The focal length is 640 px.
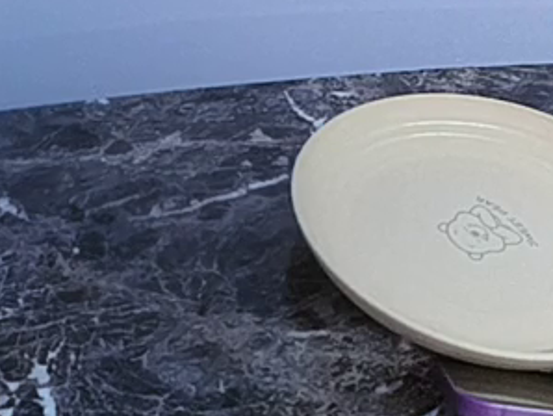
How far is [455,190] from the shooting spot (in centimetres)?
33.7

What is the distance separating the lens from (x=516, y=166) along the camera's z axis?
1.171 ft

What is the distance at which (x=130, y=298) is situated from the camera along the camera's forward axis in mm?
275

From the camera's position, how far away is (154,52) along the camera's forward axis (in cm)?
44.8

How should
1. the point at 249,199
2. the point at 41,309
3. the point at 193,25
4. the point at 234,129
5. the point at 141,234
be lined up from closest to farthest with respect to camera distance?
1. the point at 41,309
2. the point at 141,234
3. the point at 249,199
4. the point at 234,129
5. the point at 193,25

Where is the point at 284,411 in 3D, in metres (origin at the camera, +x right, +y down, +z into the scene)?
(0.005, 0.076, 0.232)

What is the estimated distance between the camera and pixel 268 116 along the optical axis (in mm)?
406

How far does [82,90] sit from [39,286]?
217 millimetres

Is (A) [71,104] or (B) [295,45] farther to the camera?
(B) [295,45]

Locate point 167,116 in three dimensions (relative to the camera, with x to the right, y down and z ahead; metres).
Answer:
(-0.070, -0.059, 0.405)

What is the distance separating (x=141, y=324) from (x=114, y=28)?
0.25m

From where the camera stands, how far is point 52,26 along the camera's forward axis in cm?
41.9

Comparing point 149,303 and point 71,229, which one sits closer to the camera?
point 149,303

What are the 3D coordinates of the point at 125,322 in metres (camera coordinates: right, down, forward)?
(-0.064, 0.049, 0.264)

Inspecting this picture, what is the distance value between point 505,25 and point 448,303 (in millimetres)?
319

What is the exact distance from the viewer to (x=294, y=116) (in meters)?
0.41

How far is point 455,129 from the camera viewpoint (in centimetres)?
37.5

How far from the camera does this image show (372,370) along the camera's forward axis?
0.25 meters

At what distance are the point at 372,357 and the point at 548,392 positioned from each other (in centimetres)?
7.6

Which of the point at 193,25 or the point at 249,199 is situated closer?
the point at 249,199

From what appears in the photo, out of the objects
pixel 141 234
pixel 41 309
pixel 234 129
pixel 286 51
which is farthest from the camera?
pixel 286 51

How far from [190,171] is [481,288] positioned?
0.17 m

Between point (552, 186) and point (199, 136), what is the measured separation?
8.33 inches
